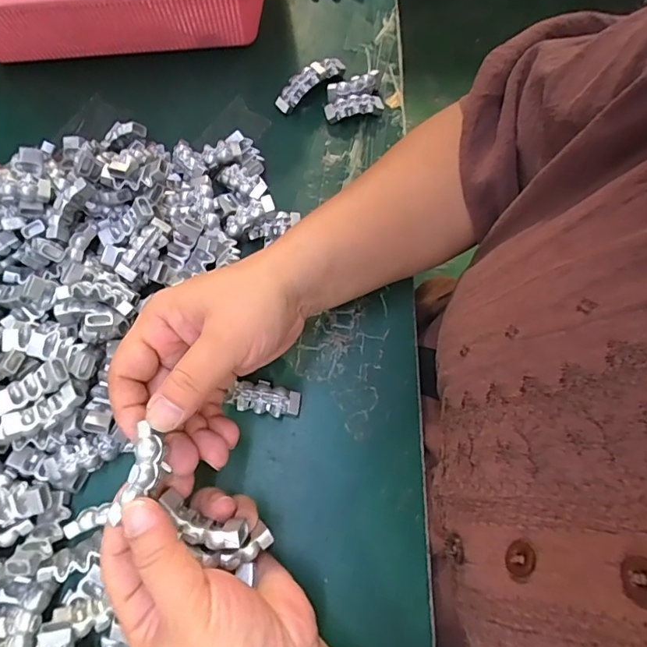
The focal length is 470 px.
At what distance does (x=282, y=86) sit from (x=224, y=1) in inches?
3.02

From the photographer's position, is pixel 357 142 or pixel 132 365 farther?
pixel 357 142

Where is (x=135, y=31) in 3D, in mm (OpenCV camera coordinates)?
(-160, -248, 374)

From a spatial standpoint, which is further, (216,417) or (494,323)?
(216,417)

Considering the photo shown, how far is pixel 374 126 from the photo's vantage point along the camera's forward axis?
0.395 m

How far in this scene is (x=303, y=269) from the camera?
0.256 meters

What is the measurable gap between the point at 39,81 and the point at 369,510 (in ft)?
1.472

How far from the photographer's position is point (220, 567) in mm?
231

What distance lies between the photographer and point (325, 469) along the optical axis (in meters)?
0.305

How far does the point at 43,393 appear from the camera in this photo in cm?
28.1

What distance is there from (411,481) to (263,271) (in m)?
0.160

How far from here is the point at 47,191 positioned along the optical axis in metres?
0.310

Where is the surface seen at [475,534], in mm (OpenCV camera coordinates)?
(66, 92, 222)

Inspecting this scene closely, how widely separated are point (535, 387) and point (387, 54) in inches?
13.67

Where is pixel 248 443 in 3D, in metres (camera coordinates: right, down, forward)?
(-0.049, 0.076, 0.306)

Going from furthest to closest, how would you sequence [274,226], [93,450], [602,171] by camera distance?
[274,226] > [93,450] > [602,171]

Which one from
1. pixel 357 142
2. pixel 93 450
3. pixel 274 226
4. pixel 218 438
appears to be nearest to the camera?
pixel 218 438

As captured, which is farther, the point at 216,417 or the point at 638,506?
the point at 216,417

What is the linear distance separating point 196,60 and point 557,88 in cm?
31.0

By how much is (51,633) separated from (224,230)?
0.255 m

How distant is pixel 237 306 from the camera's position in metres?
0.231

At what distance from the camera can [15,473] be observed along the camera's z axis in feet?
0.915

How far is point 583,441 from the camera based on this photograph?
19.6cm
